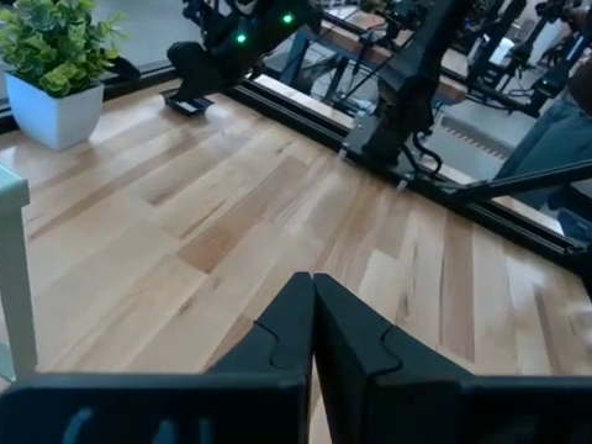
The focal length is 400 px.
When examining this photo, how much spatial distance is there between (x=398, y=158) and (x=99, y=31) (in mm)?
467

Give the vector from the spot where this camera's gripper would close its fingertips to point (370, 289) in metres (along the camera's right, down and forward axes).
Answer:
(0.074, 0.052, 0.321)

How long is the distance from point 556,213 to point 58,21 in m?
2.24

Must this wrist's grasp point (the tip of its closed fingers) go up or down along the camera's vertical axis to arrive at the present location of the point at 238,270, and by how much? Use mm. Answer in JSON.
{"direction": "down", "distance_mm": 27}

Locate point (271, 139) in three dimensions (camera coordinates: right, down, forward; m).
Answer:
(-0.038, -0.128, 0.625)

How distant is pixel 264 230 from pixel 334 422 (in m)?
0.37

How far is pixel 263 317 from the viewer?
0.08 m

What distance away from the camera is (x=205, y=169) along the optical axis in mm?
494

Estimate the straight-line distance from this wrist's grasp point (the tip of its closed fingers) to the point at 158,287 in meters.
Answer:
0.26

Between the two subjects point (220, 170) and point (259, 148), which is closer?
point (220, 170)

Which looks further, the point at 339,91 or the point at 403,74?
the point at 339,91

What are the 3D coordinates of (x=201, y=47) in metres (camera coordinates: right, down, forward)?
(-0.110, -0.203, 0.461)

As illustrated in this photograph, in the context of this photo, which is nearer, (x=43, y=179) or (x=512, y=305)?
(x=43, y=179)

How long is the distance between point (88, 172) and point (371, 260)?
0.33 meters

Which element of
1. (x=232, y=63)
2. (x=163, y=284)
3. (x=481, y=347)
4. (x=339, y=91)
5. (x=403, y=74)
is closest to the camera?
(x=163, y=284)

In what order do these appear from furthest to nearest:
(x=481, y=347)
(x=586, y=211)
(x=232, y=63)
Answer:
(x=586, y=211), (x=232, y=63), (x=481, y=347)

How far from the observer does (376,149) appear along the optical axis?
2.130 feet

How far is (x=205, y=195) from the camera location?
0.45 metres

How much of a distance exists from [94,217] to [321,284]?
0.34 meters

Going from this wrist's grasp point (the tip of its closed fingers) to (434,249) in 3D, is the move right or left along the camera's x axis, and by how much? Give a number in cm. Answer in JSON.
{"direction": "right", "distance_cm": 17.9}

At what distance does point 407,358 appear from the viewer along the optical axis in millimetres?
63

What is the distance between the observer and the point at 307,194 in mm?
535

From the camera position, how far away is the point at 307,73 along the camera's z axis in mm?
2111

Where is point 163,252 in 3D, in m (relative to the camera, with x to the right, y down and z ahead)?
(-0.124, 0.028, 0.366)

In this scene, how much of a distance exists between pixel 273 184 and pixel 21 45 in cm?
30.1

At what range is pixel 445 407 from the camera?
0.04 meters

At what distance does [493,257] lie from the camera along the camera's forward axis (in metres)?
0.58
